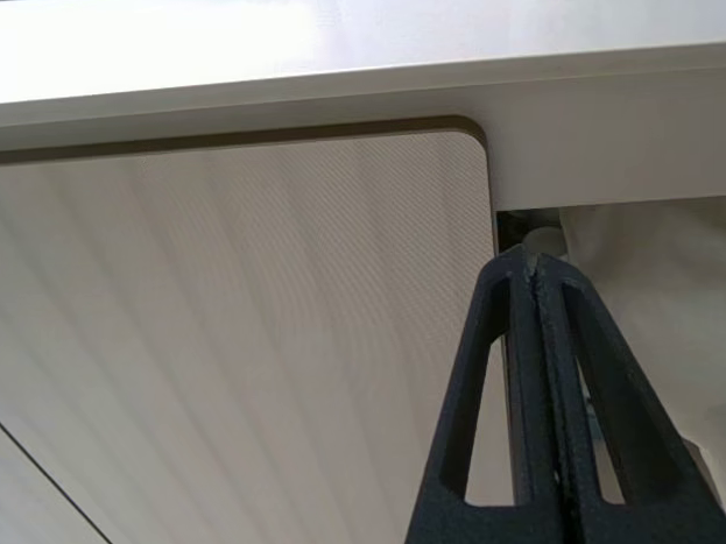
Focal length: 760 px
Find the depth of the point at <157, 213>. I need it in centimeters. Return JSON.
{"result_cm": 47.0}
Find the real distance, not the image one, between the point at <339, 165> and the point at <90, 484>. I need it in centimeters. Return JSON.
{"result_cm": 42.9}
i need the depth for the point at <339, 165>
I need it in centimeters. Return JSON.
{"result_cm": 43.3}
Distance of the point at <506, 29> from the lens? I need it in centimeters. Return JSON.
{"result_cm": 40.7}
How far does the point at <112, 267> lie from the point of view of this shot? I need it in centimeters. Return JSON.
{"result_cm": 50.5}
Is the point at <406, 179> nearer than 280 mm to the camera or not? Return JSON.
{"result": false}
